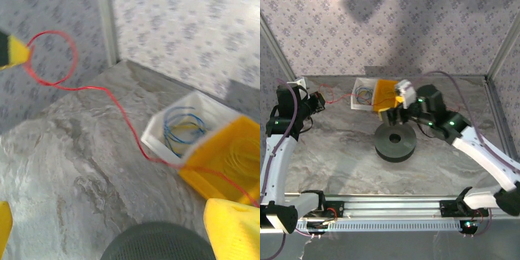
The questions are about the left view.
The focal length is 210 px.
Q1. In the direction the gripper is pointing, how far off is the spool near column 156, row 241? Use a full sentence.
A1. The fingertips would draw even with the spool near column 156, row 241 after a forward move of 15.2 centimeters.

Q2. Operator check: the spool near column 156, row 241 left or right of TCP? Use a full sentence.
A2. With respect to the fingers, the spool near column 156, row 241 is located on the right.

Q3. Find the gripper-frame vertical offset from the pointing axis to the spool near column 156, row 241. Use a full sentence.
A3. Looking through the wrist camera, the vertical separation between the gripper's forward line and the spool near column 156, row 241 is 22.4 centimeters down.

